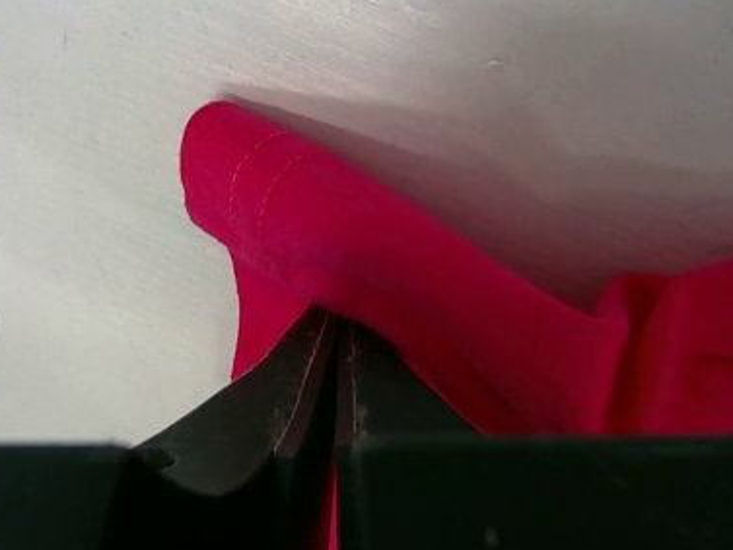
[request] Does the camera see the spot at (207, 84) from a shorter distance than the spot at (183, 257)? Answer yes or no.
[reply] Yes
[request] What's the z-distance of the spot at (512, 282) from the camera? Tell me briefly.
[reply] 12.2 cm from the camera.
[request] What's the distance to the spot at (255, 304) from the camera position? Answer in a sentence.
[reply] The camera is 15.3 cm from the spot at (255, 304).
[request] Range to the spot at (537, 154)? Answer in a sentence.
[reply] I'd estimate 11.4 cm.
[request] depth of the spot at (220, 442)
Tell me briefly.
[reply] 8.0 cm from the camera.
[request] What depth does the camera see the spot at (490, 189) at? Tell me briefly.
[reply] Looks like 12.1 cm.
